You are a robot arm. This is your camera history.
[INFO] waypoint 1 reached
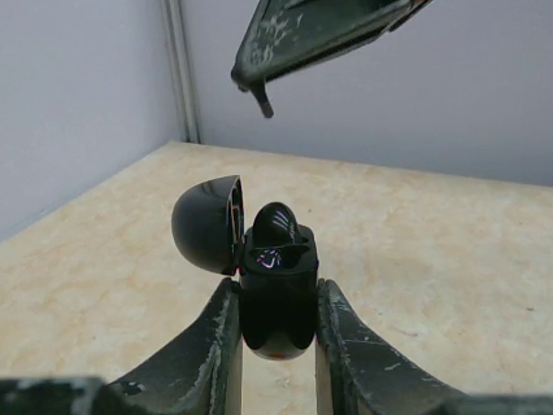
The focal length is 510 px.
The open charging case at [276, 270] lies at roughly 0.12 m from the camera.
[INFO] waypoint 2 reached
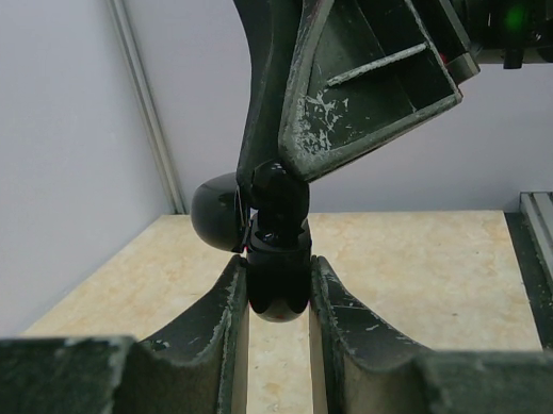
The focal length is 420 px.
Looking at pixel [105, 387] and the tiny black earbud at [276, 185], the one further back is the tiny black earbud at [276, 185].
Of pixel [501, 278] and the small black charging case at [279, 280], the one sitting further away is pixel [501, 278].
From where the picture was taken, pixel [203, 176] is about 0.95 m away.
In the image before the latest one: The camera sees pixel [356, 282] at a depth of 0.53 m.
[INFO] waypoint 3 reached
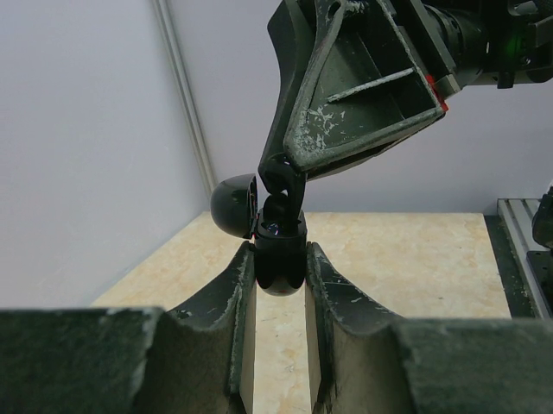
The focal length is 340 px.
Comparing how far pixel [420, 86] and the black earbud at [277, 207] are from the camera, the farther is pixel [420, 86].
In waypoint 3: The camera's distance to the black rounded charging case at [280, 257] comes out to 0.12 m.
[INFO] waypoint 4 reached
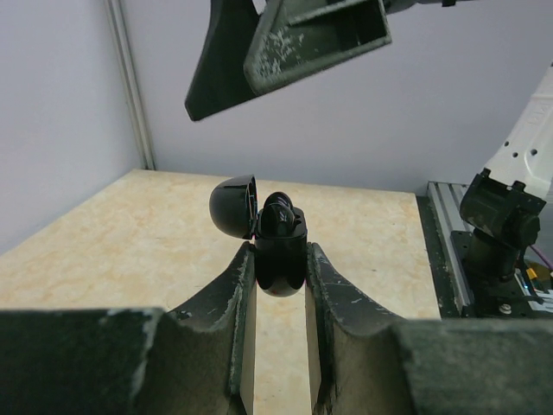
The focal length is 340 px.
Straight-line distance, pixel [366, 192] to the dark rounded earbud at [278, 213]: 0.65 m.
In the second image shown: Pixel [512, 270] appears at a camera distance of 0.56 m.
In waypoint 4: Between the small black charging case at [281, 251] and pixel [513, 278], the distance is 0.50 m.
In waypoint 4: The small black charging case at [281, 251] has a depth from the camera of 0.12 m.
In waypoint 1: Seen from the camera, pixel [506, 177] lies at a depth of 0.76 m.
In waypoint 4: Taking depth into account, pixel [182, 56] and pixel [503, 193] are 0.70 m apart.
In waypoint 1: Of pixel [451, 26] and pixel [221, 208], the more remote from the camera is pixel [451, 26].
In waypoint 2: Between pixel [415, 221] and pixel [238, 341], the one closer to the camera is pixel [238, 341].
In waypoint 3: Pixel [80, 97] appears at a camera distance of 0.63 m.
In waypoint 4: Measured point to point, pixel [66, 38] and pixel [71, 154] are 0.23 m apart.
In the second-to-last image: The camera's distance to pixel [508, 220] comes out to 0.65 m.
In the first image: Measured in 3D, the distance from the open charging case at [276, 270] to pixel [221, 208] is 0.02 m.
